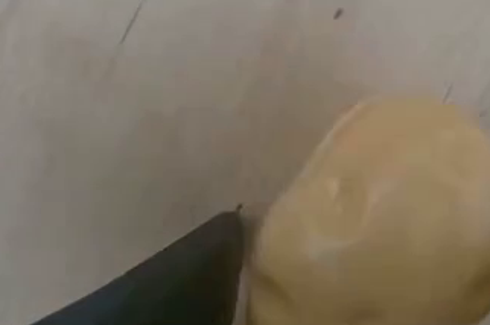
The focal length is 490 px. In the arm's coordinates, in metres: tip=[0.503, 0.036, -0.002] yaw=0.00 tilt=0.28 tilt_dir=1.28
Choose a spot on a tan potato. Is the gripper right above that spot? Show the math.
Tan potato: pixel (381, 257)
Going straight down, the gripper lands at: (355, 239)
Gap right in the picture: about 0.000 m
Gap up in the picture: about 0.004 m
Picture right, in the arm's axes = (cos(yaw), sin(yaw)) = (cos(0.00), sin(0.00)) = (1.000, 0.000)
Picture up, in the arm's axes = (-sin(yaw), cos(yaw)) = (0.000, 1.000)
Move = gap right * picture right + gap up * picture up = 0.000 * (1.000, 0.000) + 0.004 * (0.000, 1.000) = (0.000, 0.004) m
Target = tip + move = (0.503, 0.036) + (0.000, 0.004) = (0.503, 0.040) m
Distance to move = sqrt(0.000^2 + 0.004^2) = 0.004 m
Lined up (within 0.02 m)? 0.004 < 0.02, so yes
